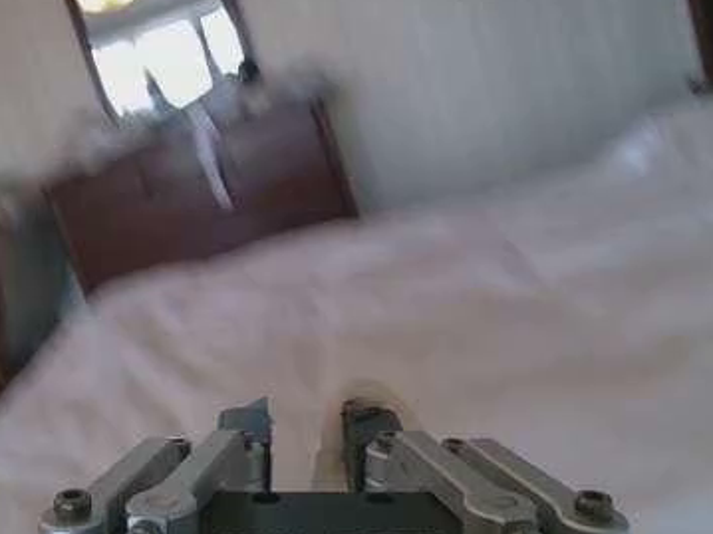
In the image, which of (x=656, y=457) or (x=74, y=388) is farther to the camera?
(x=74, y=388)

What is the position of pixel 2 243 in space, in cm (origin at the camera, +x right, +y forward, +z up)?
(-133.9, 281.7, 8.9)

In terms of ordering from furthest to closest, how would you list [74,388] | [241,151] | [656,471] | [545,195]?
[241,151], [545,195], [74,388], [656,471]

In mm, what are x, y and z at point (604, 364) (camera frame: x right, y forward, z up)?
(208, 688, -82)

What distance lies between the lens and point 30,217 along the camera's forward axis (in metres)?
2.929

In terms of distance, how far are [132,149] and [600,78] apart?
2006 millimetres

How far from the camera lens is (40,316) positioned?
3.152 metres

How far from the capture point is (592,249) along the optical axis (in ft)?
3.361

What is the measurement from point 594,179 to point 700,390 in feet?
3.058

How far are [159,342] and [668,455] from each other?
80.9cm

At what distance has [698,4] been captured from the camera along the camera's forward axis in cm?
330.0

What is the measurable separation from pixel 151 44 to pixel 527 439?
307.2cm

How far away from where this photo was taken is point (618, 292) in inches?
33.15

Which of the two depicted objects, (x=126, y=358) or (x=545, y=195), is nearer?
(x=126, y=358)

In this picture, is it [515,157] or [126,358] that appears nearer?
[126,358]

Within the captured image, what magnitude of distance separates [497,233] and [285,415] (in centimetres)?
59.5

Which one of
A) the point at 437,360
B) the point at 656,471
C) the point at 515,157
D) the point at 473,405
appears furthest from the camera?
the point at 515,157

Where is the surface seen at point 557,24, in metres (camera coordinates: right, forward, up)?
(0.844, 3.384, 1.033)

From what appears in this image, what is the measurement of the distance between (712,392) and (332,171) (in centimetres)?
248.4

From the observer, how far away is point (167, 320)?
128.6cm

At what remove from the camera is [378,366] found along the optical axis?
32.73 inches

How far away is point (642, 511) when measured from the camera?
0.499 metres

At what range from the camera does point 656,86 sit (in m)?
3.456
